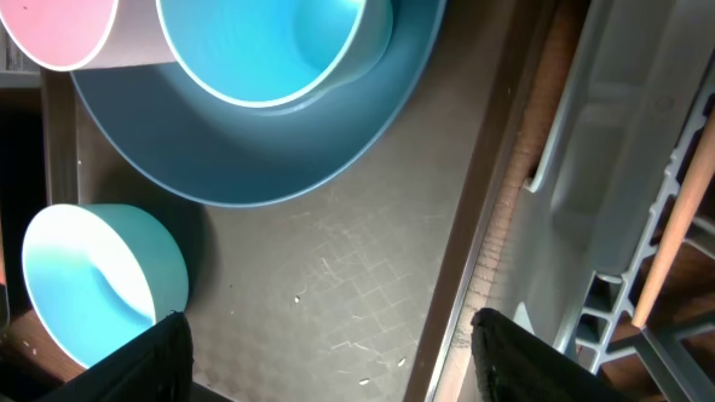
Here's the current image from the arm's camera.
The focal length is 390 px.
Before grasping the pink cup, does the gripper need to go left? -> yes
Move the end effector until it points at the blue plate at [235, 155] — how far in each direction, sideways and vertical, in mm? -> Move 51 millimeters to the left and 2 millimeters up.
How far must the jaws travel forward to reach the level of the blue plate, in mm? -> Estimated 140 millimeters.
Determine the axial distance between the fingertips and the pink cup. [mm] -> Estimated 112 millimeters.
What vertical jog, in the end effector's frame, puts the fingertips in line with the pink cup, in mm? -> Roughly 70 millimeters up.
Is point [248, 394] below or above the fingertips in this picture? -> Point [248, 394] appears below the fingertips in the picture.
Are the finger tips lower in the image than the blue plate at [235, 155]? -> Yes.
